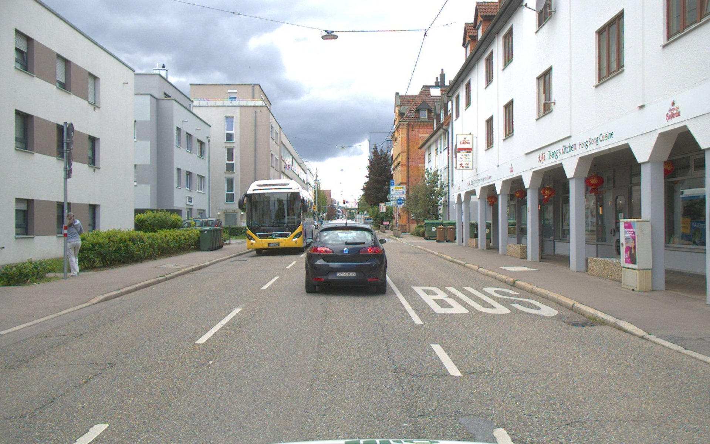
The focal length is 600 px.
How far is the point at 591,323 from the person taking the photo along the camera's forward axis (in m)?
9.58

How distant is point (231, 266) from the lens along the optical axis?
70.4 ft

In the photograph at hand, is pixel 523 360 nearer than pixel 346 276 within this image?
Yes

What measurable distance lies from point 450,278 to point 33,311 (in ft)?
32.7

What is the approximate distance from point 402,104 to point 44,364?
65.3 metres

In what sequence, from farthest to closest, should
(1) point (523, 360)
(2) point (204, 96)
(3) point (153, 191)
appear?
(2) point (204, 96), (3) point (153, 191), (1) point (523, 360)

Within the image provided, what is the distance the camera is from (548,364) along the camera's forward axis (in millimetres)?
6577

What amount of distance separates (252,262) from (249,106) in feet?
122

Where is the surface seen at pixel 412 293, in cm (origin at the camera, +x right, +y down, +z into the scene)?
(109, 151, 1266)

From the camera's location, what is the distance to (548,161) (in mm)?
18896

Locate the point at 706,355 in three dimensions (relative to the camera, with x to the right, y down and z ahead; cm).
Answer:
(405, 153, 699)

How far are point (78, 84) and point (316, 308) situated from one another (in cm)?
2109

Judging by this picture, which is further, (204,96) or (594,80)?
(204,96)

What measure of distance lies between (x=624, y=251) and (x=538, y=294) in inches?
81.4

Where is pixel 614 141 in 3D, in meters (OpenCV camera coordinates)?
(5.99, -1.72, 14.08)

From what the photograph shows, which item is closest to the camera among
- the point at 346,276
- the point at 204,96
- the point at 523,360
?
the point at 523,360

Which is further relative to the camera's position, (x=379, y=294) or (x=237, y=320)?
(x=379, y=294)

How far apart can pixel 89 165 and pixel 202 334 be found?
22124 millimetres

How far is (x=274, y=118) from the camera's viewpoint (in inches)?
2474

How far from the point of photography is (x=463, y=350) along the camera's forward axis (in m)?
7.26

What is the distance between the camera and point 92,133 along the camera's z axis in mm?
27793

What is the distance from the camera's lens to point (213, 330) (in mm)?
8686

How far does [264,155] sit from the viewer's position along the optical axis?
187 feet
